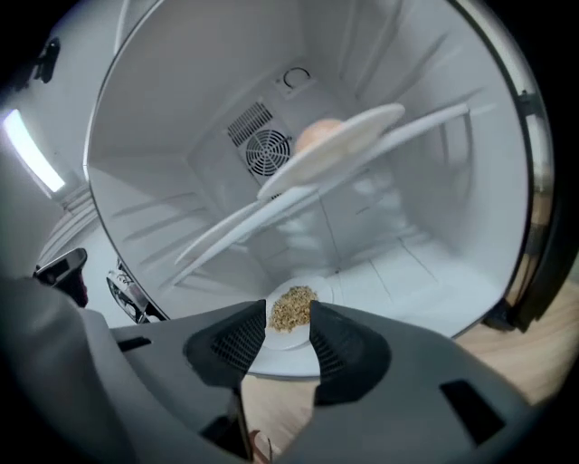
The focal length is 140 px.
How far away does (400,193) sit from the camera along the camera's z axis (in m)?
0.200

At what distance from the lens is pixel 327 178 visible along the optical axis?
0.238 feet

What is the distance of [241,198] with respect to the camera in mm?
266

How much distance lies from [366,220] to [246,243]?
0.847ft

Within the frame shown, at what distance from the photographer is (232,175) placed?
250 millimetres

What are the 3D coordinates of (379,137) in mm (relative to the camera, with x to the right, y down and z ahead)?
(48, -52, 56)

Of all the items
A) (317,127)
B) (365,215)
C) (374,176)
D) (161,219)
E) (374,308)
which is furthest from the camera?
(365,215)

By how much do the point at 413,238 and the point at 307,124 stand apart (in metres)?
0.266

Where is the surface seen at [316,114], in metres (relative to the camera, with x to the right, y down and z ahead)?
(0.046, -0.200, 0.184)

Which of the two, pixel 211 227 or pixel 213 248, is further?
pixel 211 227

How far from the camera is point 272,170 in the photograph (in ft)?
0.746

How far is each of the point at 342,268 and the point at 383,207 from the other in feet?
0.459

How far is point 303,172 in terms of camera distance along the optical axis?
0.068m

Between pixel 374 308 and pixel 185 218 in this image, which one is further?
pixel 185 218

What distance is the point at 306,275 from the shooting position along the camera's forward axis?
300 mm

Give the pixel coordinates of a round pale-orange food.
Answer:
(317, 135)

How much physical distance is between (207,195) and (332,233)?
0.915 feet

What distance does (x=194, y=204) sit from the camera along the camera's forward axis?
0.799 feet
